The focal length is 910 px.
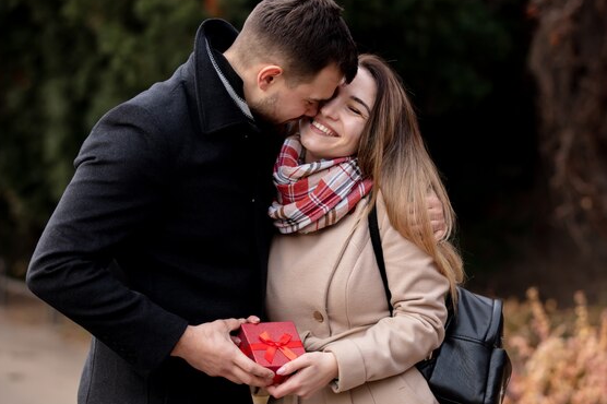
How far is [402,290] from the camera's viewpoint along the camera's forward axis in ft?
8.10

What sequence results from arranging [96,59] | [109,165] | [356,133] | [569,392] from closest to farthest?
[109,165]
[356,133]
[569,392]
[96,59]

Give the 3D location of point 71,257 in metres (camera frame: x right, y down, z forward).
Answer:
(-0.56, 0.13, 2.20)

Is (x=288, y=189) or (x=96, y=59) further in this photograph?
(x=96, y=59)

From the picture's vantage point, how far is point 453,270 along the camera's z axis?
2645 mm

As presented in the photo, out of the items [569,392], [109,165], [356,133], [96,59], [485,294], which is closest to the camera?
[109,165]

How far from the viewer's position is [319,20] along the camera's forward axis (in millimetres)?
2434

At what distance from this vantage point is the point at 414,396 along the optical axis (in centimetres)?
256

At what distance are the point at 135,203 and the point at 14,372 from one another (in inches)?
216

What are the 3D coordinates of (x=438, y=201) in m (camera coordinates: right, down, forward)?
(0.39, 0.00, 2.65)

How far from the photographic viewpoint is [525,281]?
1022cm

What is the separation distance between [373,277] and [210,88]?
0.68 meters

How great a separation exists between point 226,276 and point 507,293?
8.02 metres

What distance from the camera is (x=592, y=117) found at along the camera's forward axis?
22.1ft

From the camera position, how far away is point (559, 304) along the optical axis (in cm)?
958

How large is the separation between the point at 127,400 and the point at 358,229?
0.79m

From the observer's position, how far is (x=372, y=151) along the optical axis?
260cm

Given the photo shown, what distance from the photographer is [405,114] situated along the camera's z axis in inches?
105

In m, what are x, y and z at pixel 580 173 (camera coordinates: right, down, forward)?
(2.10, -0.22, 6.94)

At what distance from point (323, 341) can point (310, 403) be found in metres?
0.21

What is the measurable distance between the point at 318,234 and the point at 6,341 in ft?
21.2

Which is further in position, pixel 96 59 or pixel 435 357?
pixel 96 59

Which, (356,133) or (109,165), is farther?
(356,133)
